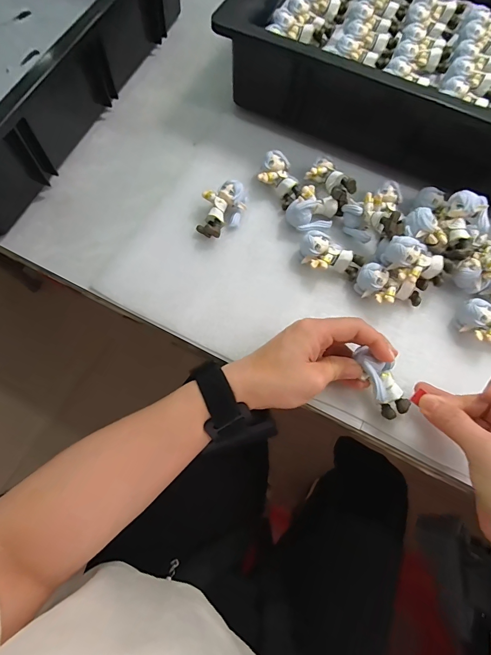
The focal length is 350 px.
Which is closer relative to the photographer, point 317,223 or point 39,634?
point 39,634

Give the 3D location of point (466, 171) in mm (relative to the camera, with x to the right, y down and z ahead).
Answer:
(248, -174, 388)

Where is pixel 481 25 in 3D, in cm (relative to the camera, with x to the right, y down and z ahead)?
(28.8, -36.9, 42.2)

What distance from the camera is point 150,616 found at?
225 millimetres

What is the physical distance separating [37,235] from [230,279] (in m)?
0.204

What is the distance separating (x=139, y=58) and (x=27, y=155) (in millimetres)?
231

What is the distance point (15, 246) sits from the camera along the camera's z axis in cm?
34.6

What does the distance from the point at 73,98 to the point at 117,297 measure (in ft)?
0.799

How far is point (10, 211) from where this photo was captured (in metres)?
0.337

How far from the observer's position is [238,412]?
260 mm

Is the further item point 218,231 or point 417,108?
point 417,108

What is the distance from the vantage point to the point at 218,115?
421 mm

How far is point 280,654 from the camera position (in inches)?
12.95

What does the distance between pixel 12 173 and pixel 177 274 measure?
0.172 metres

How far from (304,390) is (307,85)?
326 mm

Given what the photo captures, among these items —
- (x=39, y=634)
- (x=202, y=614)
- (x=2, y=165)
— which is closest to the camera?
(x=39, y=634)

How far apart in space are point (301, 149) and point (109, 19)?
237 millimetres

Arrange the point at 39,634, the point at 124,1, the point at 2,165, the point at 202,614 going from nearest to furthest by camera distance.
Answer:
1. the point at 39,634
2. the point at 202,614
3. the point at 2,165
4. the point at 124,1

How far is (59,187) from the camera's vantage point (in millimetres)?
379

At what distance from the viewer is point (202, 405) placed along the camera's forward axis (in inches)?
10.12

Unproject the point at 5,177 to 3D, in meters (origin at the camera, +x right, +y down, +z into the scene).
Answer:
(-0.214, -0.133, 0.308)

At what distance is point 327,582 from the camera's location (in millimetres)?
427

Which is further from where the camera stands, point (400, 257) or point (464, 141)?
point (464, 141)
